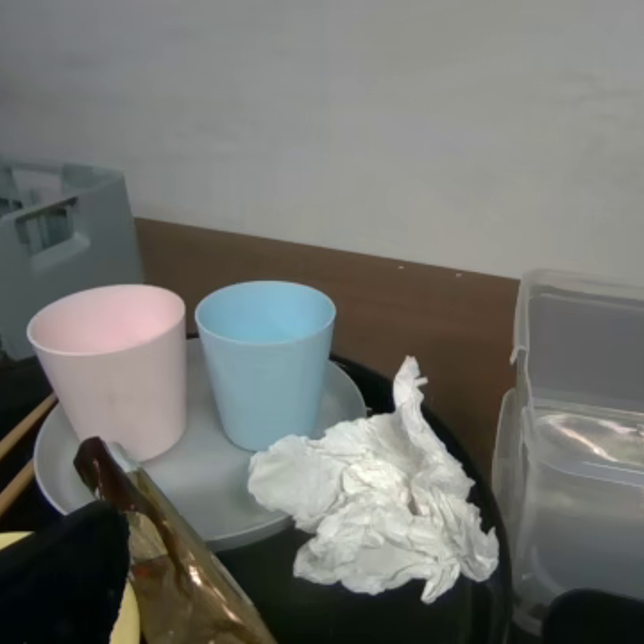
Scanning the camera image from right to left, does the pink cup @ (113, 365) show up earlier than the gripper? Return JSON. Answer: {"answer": "no"}
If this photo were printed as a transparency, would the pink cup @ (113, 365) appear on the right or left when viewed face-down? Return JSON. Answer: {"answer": "right"}
